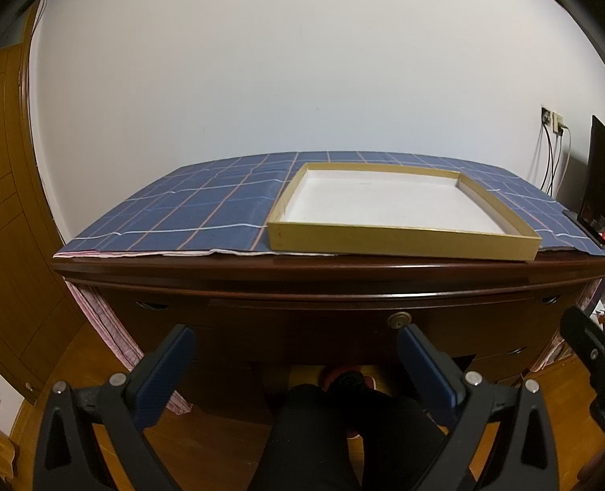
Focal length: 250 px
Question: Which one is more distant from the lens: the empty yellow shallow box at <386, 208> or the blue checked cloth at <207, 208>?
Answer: blue checked cloth

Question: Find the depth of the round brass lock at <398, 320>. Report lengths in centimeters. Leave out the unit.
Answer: 26.5

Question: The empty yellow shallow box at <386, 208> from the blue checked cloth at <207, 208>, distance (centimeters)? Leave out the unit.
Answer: 26.8

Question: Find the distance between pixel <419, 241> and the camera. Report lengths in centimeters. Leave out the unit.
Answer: 21.0

